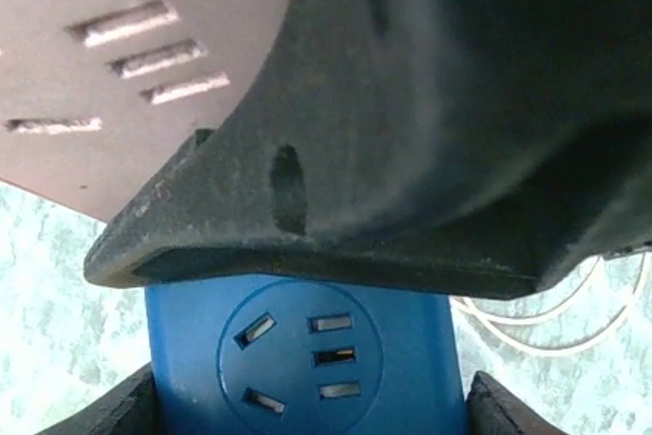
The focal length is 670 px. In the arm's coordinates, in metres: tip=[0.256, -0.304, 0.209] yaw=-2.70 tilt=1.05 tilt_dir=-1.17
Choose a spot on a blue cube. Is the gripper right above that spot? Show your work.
Blue cube: at (306, 368)
Going straight down, the gripper lands at: (329, 381)
Offset right in the image ≈ -0.005 m
Offset up in the image ≈ 0.001 m
Image right, in the arm's axes = (cos(yaw), sin(yaw)) = (cos(-2.70), sin(-2.70)) = (-0.904, -0.427)
Image up, in the arm's axes = (-sin(yaw), cos(yaw)) = (0.427, -0.904)
Move = offset right × image right + offset up × image up = -0.005 × (-0.904, -0.427) + 0.001 × (0.427, -0.904) = (0.005, 0.001) m
Goal = tip + move = (0.256, -0.304) + (0.005, 0.001) = (0.261, -0.303) m
Distance to move = √(0.005² + 0.001²) = 0.005 m
Lined up (within 0.02 m)? 0.005 < 0.02, so yes
